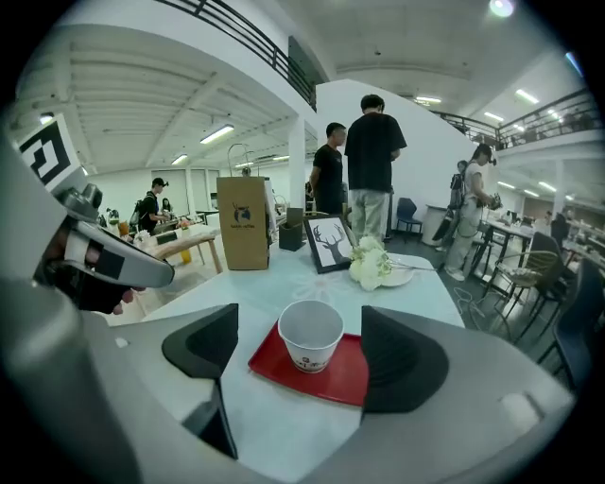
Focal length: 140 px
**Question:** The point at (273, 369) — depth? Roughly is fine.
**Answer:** 0.16 meters.

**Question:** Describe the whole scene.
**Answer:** A gripper with dark fingertips is held over a pale table in a large, white-walled indoor space. Several items are set out on the table, including a framed picture and some pale flowers. People are standing around in the background among other tables and chairs, with railings higher up.

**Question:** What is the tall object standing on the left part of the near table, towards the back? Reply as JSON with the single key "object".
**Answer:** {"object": "brown paper bag"}

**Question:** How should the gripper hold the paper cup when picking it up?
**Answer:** Grip it gently by its sides and keep it upright so that the thin wall isn't crushed.

